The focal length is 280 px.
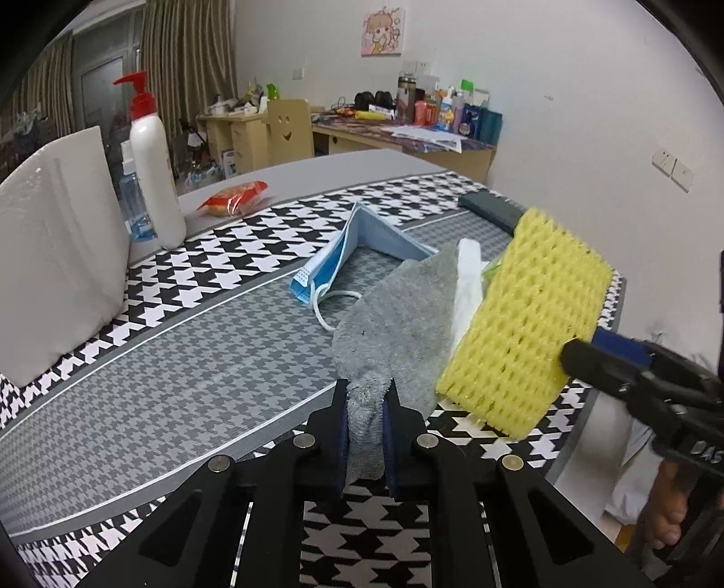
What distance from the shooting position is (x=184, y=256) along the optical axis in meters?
0.232

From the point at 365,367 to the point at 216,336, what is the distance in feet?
0.359

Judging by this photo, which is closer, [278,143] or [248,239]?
[248,239]

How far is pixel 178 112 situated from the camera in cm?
203.8

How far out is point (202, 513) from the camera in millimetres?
46

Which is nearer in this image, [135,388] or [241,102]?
[135,388]

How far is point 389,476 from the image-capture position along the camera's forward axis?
7.2 centimetres

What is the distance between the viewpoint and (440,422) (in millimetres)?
141

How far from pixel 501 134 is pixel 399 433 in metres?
1.190

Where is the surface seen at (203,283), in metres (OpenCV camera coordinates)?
(-0.134, -0.026, 0.206)

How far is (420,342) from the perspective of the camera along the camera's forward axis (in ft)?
0.441

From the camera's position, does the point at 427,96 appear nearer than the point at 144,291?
No

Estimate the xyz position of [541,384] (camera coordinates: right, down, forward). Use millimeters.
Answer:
(92, 36, 120)

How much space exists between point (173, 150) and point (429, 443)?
362.9cm

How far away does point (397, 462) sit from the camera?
0.241ft

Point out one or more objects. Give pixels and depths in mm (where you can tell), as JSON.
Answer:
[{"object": "net", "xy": [525, 335]}, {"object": "blue face mask", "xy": [344, 253], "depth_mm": 192}, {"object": "grey sock", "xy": [398, 317], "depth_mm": 139}, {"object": "white box", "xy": [54, 253]}, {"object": "houndstooth cloth", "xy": [190, 358], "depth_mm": 157}]

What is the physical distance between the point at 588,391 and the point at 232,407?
0.244 metres

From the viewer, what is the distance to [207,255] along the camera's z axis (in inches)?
9.16
